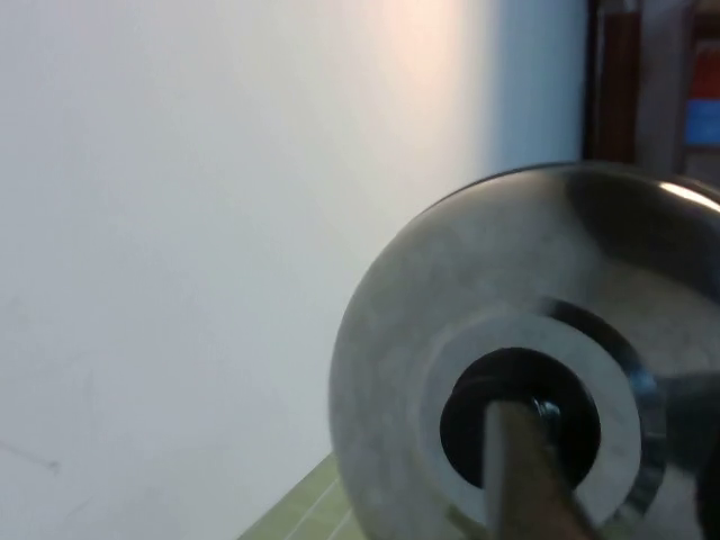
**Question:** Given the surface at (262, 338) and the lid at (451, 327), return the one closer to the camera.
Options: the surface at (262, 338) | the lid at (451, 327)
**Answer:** the lid at (451, 327)

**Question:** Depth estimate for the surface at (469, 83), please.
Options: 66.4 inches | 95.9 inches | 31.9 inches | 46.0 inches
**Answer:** 46.0 inches

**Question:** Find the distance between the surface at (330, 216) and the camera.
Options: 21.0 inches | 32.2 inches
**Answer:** 32.2 inches

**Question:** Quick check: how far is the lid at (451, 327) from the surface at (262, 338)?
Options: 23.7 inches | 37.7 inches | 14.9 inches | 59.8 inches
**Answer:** 23.7 inches

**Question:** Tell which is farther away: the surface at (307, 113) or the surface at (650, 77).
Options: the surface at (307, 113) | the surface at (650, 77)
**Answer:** the surface at (650, 77)

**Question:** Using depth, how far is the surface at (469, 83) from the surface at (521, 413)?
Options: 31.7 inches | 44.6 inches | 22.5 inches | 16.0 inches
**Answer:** 44.6 inches

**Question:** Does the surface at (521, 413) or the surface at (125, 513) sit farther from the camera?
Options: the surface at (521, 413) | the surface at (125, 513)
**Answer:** the surface at (125, 513)

